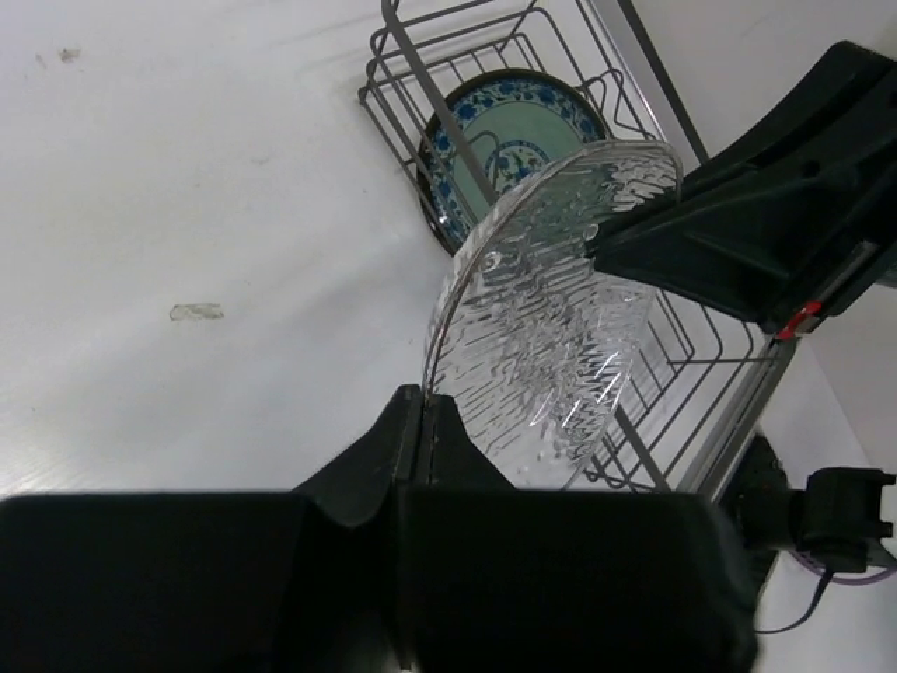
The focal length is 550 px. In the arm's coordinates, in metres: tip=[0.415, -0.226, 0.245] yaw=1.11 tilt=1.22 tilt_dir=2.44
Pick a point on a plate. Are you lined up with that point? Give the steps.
Plate: pixel (522, 119)
Going straight down, the gripper lands at: (239, 452)
Offset right in the image ≈ 0.142 m
Offset up in the image ≈ 0.225 m
Image right, in the arm's axes = (cos(yaw), sin(yaw)) = (cos(1.11), sin(1.11)) = (0.445, 0.896)
Image up, in the arm's axes = (-sin(yaw), cos(yaw)) = (-0.896, 0.445)
Move = offset right × image right + offset up × image up = 0.142 × (0.445, 0.896) + 0.225 × (-0.896, 0.445) = (-0.138, 0.227) m
New position = tip + move = (0.415, -0.226) + (-0.138, 0.227) = (0.277, 0.001) m
Length of the move = √((-0.138)² + 0.227²) = 0.266 m
Lined up (within 0.02 m)? 0.266 ≥ 0.02, so no
